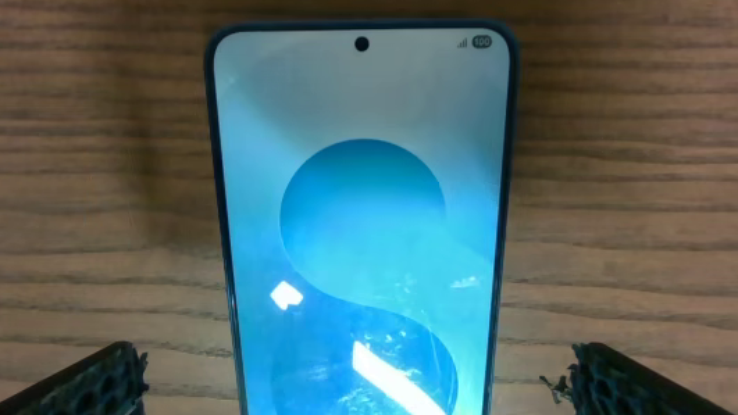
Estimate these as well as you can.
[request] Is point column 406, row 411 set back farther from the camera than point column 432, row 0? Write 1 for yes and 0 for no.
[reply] 1
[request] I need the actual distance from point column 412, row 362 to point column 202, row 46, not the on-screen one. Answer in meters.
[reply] about 0.102 m
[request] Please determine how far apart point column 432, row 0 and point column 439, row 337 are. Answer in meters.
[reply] about 0.090 m
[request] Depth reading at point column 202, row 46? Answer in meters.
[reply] about 0.111 m
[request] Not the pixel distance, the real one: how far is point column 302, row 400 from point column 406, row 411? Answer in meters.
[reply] about 0.031 m
